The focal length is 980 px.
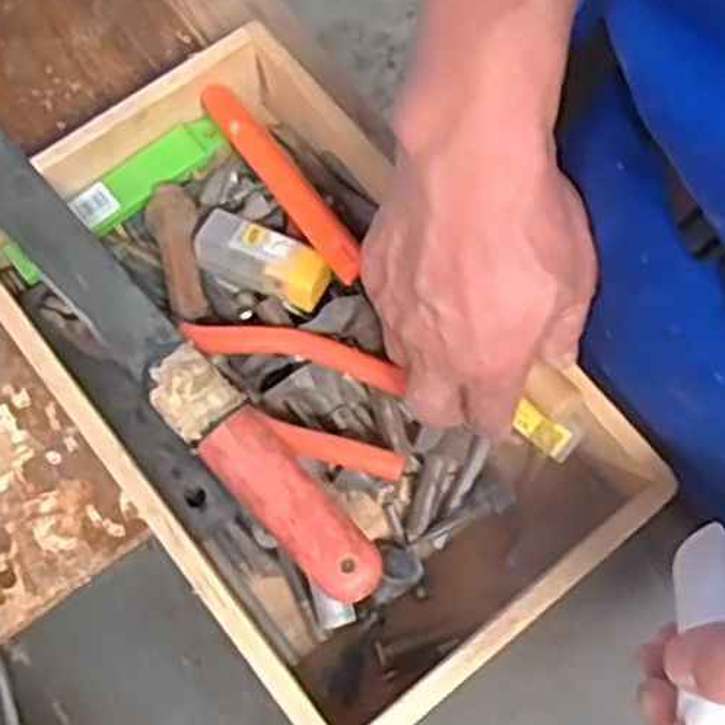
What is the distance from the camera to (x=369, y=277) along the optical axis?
1.371ft

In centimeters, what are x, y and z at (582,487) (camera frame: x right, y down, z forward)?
(10.9, 6.2, 48.8)

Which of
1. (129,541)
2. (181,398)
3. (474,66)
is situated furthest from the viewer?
(129,541)

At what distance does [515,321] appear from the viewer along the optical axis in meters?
0.387

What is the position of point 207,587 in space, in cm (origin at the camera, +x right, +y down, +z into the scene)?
(-6.7, 9.7, 42.9)

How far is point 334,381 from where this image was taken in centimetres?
50.5

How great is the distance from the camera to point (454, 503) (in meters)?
0.490

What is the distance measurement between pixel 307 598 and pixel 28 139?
0.320m

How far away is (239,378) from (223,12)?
0.865 ft

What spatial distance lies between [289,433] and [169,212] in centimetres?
13.8

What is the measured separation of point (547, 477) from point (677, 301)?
160 mm

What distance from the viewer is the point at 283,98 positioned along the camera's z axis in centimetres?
54.6

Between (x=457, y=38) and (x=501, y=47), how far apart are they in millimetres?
16

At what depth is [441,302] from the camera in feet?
1.275

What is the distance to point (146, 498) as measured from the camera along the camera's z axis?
436mm

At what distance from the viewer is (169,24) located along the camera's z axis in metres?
0.608

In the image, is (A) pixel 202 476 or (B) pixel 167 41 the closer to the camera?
(A) pixel 202 476

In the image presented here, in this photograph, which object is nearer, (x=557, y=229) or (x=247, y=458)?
(x=557, y=229)

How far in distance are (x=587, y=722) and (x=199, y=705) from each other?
187 millimetres

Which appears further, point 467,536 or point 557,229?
point 467,536

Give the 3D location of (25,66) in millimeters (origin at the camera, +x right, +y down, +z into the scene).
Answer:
(-206, -181, 598)

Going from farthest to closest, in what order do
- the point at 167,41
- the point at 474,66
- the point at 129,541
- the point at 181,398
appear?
the point at 167,41 > the point at 129,541 > the point at 181,398 > the point at 474,66

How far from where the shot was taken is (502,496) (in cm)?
48.4
